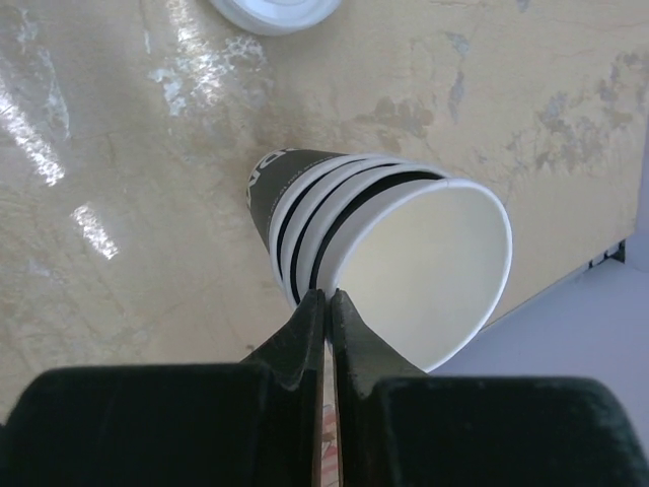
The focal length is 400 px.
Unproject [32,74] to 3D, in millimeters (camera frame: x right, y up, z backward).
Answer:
(-172, 101, -227)

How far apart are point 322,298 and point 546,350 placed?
476 mm

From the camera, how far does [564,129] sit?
0.413 metres

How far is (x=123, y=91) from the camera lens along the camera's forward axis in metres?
0.247

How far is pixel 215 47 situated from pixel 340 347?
24.1cm

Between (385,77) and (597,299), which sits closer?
(385,77)

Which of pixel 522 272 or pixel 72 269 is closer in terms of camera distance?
pixel 72 269

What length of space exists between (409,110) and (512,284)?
269mm

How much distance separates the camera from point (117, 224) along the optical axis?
0.277 m

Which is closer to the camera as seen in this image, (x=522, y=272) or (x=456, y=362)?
(x=522, y=272)

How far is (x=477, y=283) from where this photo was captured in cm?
18.4

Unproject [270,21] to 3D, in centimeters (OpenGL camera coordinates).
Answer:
(-3.6, 13.1, -22.7)

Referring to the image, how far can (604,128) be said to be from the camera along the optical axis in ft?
1.435

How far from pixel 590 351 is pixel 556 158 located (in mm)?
245

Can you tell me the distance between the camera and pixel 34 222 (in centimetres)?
25.6

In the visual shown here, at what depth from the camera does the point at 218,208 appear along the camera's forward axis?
30.1 cm

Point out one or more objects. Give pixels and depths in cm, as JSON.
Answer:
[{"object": "top cup", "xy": [431, 269], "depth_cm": 18.7}]

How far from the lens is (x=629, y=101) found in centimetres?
43.6
